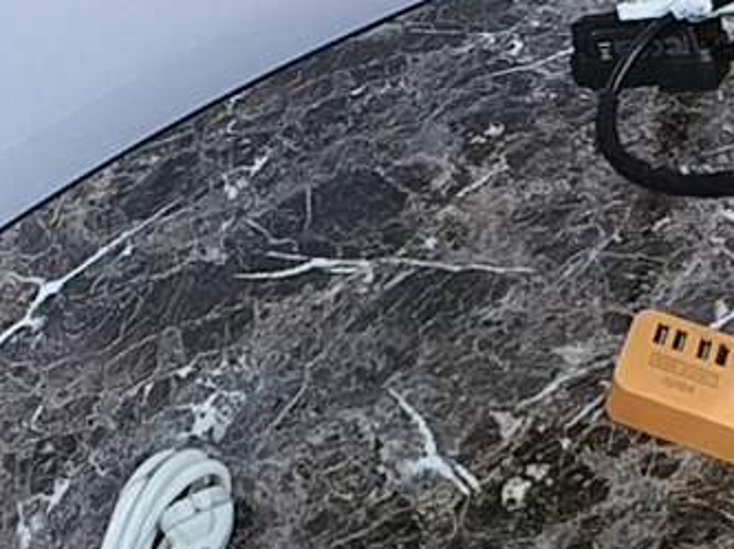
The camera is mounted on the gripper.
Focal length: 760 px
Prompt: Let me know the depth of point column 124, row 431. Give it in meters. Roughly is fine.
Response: ~0.38 meters.

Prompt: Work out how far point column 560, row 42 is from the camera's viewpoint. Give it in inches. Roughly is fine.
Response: ~22 inches.

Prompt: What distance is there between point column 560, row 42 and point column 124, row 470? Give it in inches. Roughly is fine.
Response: ~17 inches.

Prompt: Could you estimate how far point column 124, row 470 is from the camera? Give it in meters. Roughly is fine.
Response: ~0.37 meters.

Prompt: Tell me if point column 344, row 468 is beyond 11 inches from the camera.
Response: Yes.

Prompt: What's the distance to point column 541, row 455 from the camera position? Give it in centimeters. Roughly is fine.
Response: ~34 centimeters.

